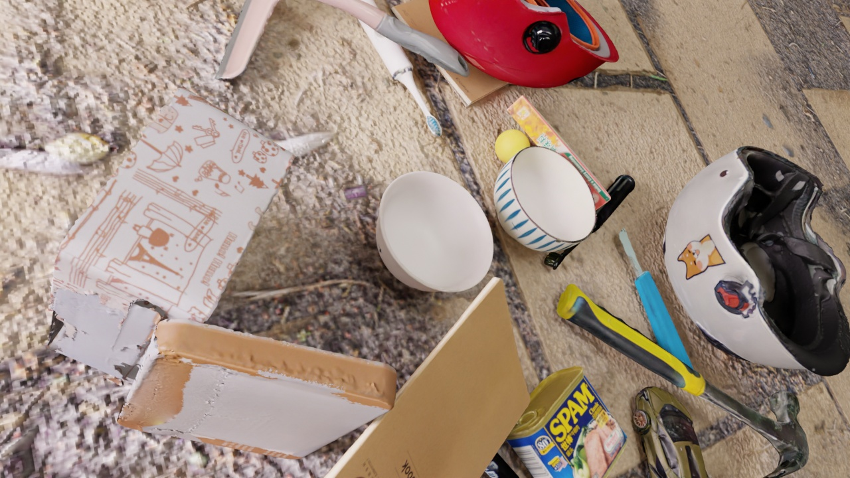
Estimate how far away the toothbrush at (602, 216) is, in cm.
73.8
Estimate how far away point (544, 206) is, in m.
0.63
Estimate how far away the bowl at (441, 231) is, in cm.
56.4
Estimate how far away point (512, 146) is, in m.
0.69
